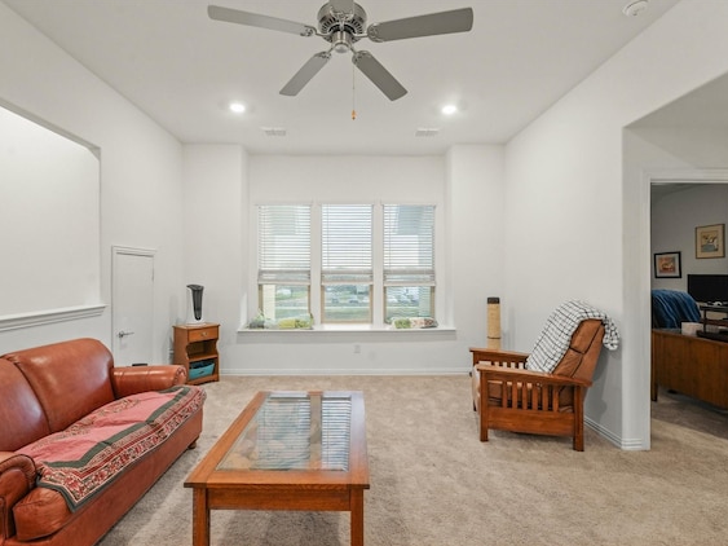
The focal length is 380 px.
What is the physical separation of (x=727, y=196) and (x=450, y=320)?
161 inches

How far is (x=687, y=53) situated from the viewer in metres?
2.41

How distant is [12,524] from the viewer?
149cm

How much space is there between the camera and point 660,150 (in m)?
3.00

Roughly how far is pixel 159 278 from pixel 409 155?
3.60 meters

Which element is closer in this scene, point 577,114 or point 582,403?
point 582,403

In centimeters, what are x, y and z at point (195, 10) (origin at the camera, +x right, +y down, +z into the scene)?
(-110, -171, 247)

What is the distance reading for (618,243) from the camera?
3.00m

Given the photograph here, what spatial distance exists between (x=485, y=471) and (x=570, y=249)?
2.15m

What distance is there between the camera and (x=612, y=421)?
3.12 metres

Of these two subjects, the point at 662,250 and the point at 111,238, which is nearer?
the point at 111,238

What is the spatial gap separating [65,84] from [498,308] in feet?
15.5

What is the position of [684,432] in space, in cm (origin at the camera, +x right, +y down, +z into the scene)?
(267, 133, 328)

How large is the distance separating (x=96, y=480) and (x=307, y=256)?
392cm

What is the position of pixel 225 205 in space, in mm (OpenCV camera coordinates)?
(-1812, -886, 4937)

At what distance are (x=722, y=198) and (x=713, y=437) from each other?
376cm

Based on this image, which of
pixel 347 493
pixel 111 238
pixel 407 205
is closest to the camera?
pixel 347 493

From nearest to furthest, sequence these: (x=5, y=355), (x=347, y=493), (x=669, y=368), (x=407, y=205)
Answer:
1. (x=347, y=493)
2. (x=5, y=355)
3. (x=669, y=368)
4. (x=407, y=205)

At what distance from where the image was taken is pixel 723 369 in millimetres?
3476

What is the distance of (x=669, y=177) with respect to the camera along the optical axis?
3.03 metres

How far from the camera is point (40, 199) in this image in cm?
301

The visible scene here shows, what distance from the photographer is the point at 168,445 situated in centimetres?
245
